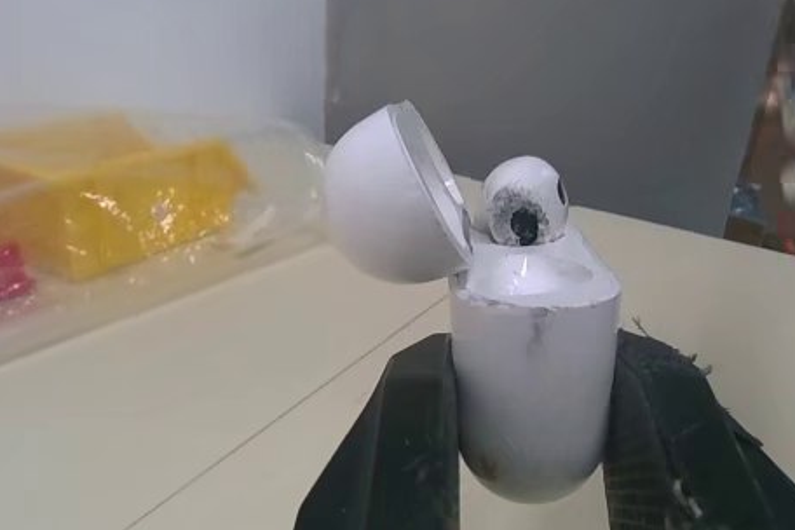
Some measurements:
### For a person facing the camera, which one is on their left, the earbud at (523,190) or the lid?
The earbud

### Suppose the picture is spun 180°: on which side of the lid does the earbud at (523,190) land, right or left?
Left

